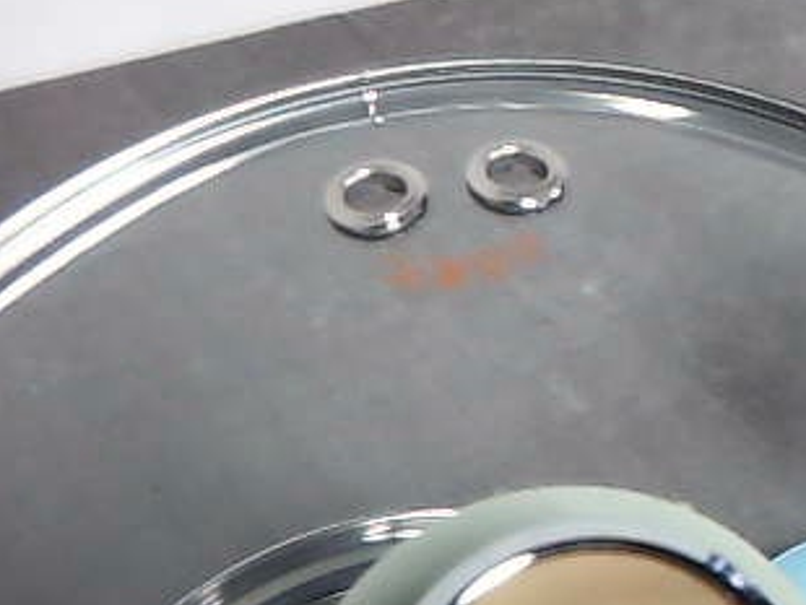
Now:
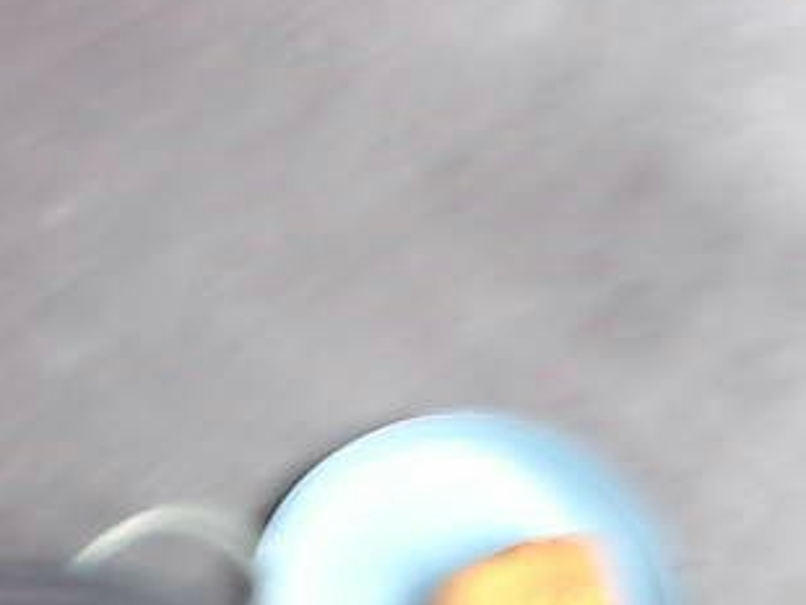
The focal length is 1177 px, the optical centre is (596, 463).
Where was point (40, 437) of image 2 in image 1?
[531, 472]
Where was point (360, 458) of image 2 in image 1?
out of view
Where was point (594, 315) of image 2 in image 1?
out of view
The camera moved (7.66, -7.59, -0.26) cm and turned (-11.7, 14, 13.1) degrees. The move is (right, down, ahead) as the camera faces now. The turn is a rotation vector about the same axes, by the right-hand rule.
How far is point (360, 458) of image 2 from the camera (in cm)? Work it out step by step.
Same point in image 1: out of view, so can't triangulate
Estimated depth ≈ 57.9 cm
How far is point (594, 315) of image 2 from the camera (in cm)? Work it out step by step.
Same point in image 1: out of view, so can't triangulate
Estimated depth ≈ 68.0 cm
